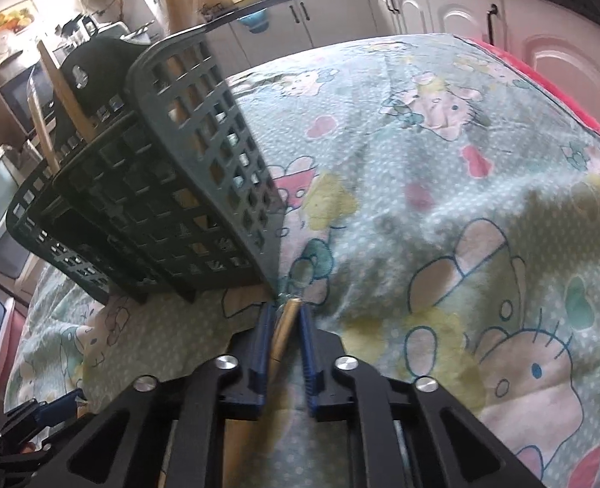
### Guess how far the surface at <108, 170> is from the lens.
Roughly 7.3 cm

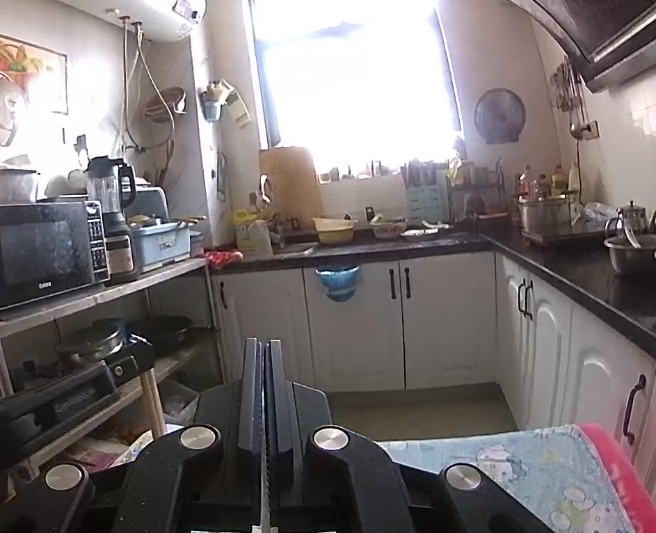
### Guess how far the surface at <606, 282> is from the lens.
Roughly 77.2 cm

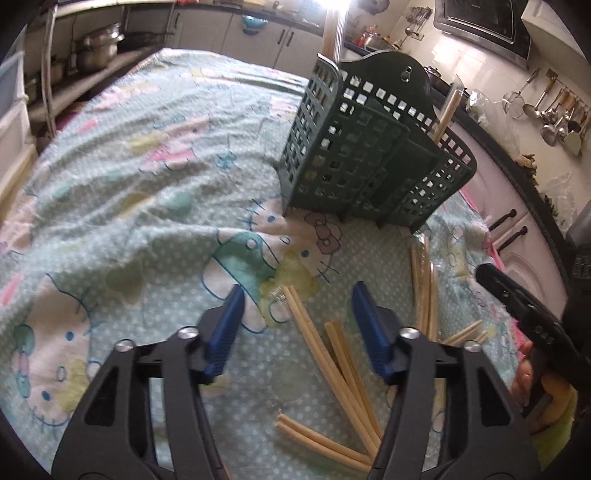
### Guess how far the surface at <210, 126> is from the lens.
Roughly 22.5 cm

